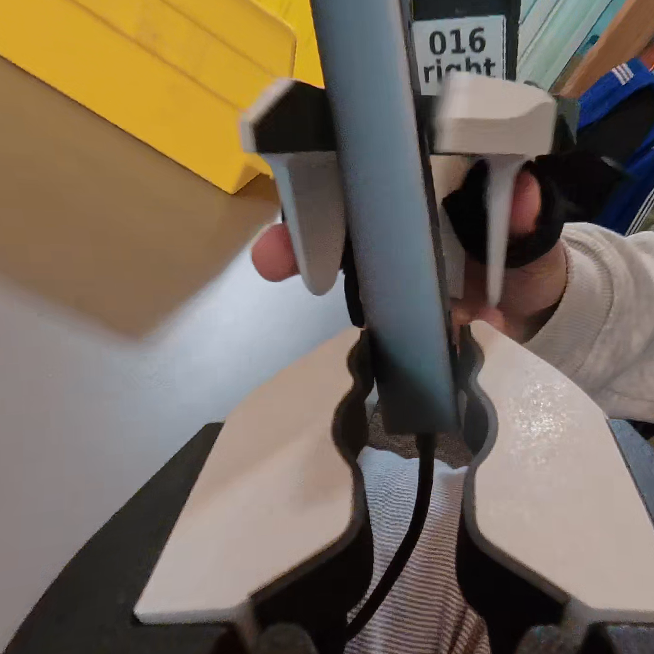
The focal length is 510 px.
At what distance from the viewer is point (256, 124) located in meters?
0.11

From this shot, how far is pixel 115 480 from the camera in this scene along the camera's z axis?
17.2 cm

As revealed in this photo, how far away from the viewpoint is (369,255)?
119mm

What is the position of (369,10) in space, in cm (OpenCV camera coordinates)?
(1.1, -6.4, 11.0)

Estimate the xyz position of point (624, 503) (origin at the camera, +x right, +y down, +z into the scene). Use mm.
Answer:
(45, 27, 67)

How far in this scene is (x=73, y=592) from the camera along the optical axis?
0.229 ft

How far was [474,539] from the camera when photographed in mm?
66

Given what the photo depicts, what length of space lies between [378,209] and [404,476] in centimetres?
18.1

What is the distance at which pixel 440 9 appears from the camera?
211 millimetres

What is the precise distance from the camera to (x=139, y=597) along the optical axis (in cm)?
6.8

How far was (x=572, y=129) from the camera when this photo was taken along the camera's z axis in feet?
0.50

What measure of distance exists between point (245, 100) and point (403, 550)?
24.1cm

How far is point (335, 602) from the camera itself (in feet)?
0.23

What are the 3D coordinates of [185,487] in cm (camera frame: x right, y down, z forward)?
(-2.1, 2.6, 8.4)
